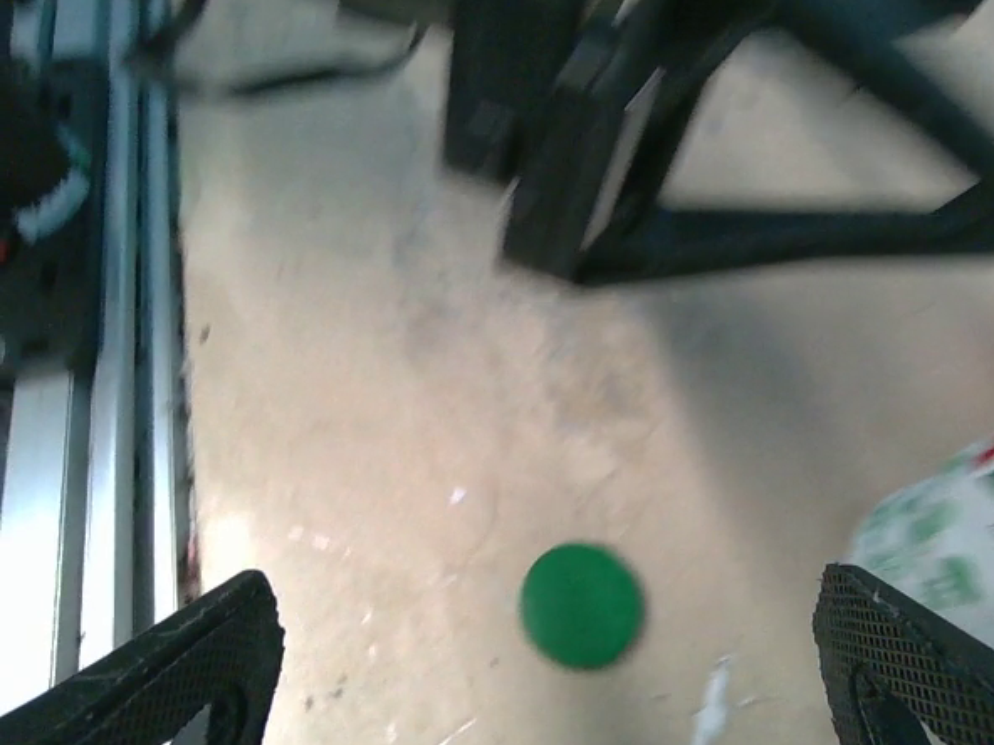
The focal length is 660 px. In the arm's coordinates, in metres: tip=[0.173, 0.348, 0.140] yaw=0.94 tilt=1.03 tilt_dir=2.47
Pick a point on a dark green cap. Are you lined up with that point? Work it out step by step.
Dark green cap: at (581, 604)
Where the gripper would land if lowered straight down: (522, 695)
Error right in the picture ≈ 0.019 m
Error up in the picture ≈ 0.026 m
Picture right, in the arm's axes = (cos(yaw), sin(yaw)) = (cos(0.94), sin(0.94)) = (0.590, 0.808)
Picture up, in the arm's axes = (-sin(yaw), cos(yaw)) = (-0.808, 0.590)
Move = error right × picture right + error up × picture up = 0.019 × (0.590, 0.808) + 0.026 × (-0.808, 0.590) = (-0.010, 0.031) m
New position = tip + move = (0.173, 0.348) + (-0.010, 0.031) = (0.163, 0.379) m
Distance to move = √((-0.010)² + 0.031²) = 0.033 m
Lined up (within 0.02 m)? 0.033 ≥ 0.02, so no
